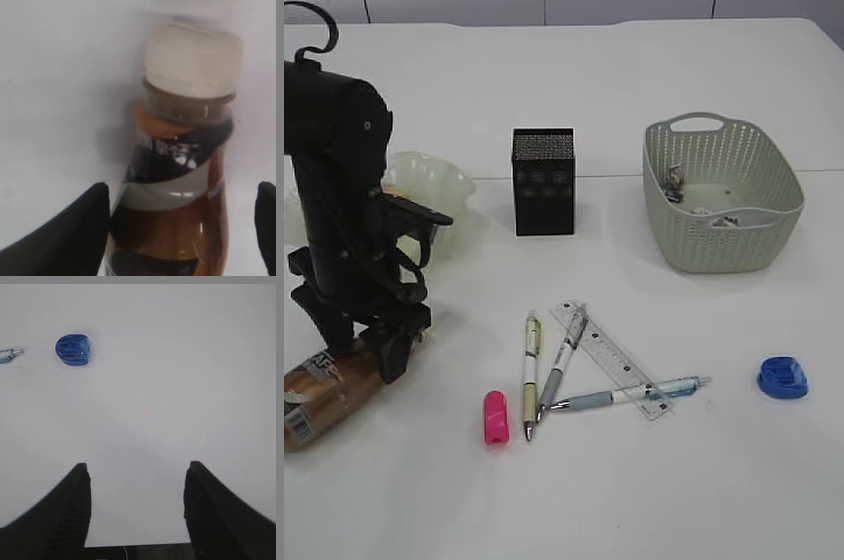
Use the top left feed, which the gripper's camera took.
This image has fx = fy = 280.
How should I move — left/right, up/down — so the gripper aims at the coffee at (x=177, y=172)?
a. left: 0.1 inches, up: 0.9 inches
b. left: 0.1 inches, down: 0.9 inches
a

